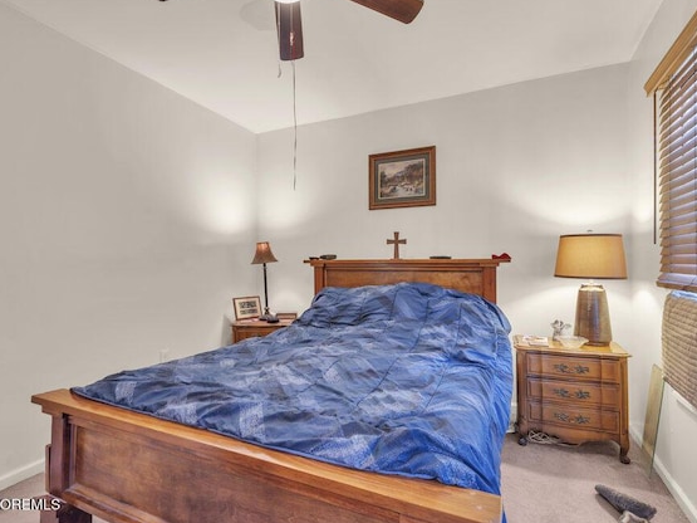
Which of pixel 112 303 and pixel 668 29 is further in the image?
pixel 112 303

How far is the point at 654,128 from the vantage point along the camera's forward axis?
2226mm

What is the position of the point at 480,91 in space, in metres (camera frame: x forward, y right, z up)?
(3.09, 1.06, 1.37)

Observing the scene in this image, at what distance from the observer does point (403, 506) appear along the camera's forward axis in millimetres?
774

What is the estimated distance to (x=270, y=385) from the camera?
142 centimetres

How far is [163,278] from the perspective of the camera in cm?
295

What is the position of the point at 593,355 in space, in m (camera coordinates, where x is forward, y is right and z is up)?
(2.33, 1.46, -0.56)

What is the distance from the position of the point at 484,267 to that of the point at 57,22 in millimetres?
3073

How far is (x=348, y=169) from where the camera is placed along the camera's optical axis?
3.56 m

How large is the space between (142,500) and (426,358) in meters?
1.22

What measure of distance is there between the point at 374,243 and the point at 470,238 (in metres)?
0.82

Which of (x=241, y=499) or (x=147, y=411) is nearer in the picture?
(x=241, y=499)

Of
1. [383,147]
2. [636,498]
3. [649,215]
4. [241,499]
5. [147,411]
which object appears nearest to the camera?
[241,499]

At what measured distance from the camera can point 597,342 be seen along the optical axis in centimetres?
249

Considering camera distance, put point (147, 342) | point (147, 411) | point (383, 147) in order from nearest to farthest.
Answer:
point (147, 411) → point (147, 342) → point (383, 147)

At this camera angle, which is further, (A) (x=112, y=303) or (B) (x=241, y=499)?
(A) (x=112, y=303)

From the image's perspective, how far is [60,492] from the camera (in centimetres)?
134

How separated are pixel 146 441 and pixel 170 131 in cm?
261

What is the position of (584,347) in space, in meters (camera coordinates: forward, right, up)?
(2.45, 1.48, -0.54)

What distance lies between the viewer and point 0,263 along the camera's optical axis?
198 centimetres

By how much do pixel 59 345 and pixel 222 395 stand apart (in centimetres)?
164

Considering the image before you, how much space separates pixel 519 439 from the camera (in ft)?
8.14

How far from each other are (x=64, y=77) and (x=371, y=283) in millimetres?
2436
